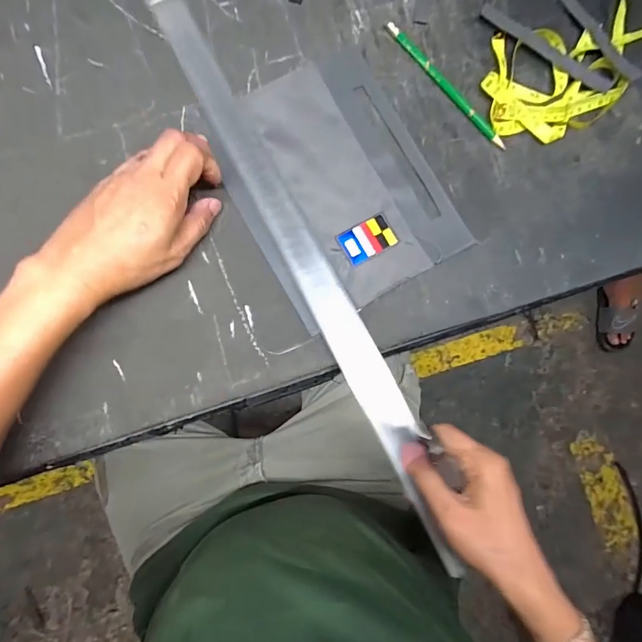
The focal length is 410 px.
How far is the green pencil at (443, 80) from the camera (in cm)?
39.0
